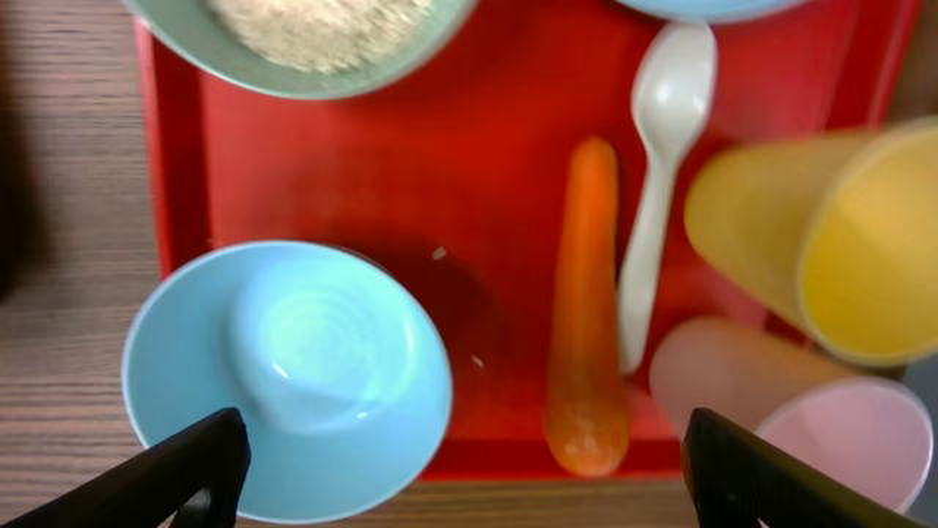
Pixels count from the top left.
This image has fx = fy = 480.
What's the spacing between the jaw tips and the pale blue bowl near (282, 332)? Roughly is fine. Write numbers in words.
Fifteen centimetres
Question for the scene: gripper goes 6 centimetres ahead in its facing direction — is the spoon near (676, 82) still beyond it? (Y/N)
Y
aim check on the spoon near (676, 82), tolerance 5 centimetres
(Y/N)
N
How far to the left or right of where the gripper is pointing is the carrot near (588, 424)? Roughly is fine. Write numbers in words.
Right: five centimetres
How far must the jaws travel forward to reach the level of the carrot near (588, 424)? Roughly is fine. Write numbers in words.
Eight centimetres
